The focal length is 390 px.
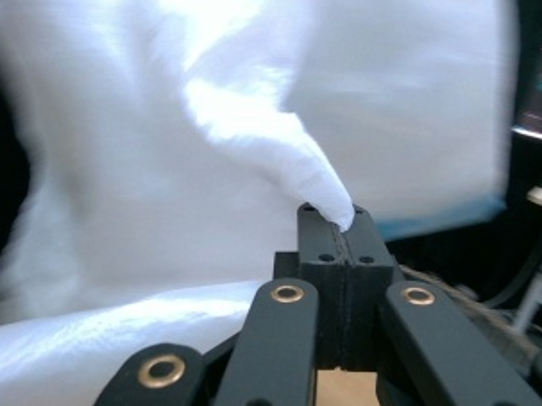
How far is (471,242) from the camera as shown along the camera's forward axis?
6.345ft

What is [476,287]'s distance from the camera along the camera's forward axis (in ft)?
6.333

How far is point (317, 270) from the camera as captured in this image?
7.9 centimetres

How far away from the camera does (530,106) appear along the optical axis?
58.22 inches

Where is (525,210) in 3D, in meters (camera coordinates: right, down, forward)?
(1.187, 0.033, 1.734)

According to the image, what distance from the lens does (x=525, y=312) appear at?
1.564 metres

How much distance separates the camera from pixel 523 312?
1.569 m

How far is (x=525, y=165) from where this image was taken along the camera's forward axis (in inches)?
67.76

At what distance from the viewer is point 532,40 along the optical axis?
1.645 metres

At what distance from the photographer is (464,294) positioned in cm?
195.7
